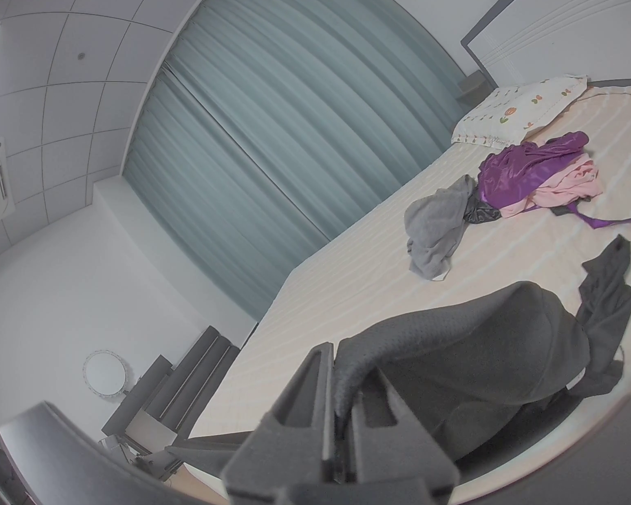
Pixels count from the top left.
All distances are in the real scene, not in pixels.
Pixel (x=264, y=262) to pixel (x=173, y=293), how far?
1.23 m
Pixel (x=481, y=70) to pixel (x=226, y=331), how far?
3.38 m
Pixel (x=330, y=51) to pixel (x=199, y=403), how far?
3.29 m
